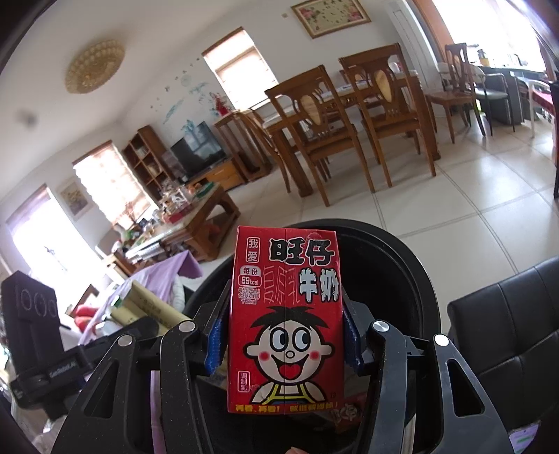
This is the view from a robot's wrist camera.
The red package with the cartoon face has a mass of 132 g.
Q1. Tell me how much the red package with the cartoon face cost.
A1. Can't tell from the photo.

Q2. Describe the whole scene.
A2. A red package with Chinese characters and a cartoon face is held up between two black gripper jaws in front of a round dark opening. Behind it is a tiled room, seen at a tilt, with wooden chairs, a dining table, a television and bright windows. A cluttered surface with a purple cloth is on the left.

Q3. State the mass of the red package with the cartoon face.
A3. The red package has a mass of 132 g.

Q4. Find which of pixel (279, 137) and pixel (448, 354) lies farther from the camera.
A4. pixel (279, 137)

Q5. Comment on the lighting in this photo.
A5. Daylight from the windows lights the room, with the window areas washed out to white.

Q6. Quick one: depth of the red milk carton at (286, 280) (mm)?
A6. about 105 mm

